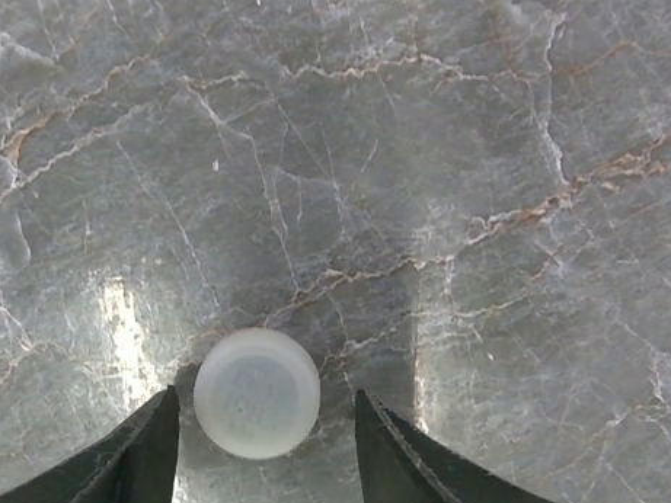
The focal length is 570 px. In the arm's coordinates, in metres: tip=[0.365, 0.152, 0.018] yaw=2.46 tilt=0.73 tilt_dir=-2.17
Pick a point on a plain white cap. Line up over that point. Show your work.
Plain white cap: pixel (256, 390)
Spot straight below the gripper: (267, 405)
Gap right in the image ≈ -0.002 m
Gap up in the image ≈ 0.005 m
Image right, in the arm's axes = (cos(yaw), sin(yaw)) = (cos(2.46), sin(2.46)) = (-0.777, 0.630)
Image up, in the arm's axes = (-sin(yaw), cos(yaw)) = (-0.630, -0.777)
Move = gap right × image right + gap up × image up = -0.002 × (-0.777, 0.630) + 0.005 × (-0.630, -0.777) = (-0.002, -0.005) m
Goal = tip + move = (0.365, 0.152) + (-0.002, -0.005) = (0.363, 0.147) m
Length of the move = √((-0.002)² + (-0.005)²) = 0.005 m
Lined up to begin with (within 0.02 m)? 0.005 < 0.02, so yes
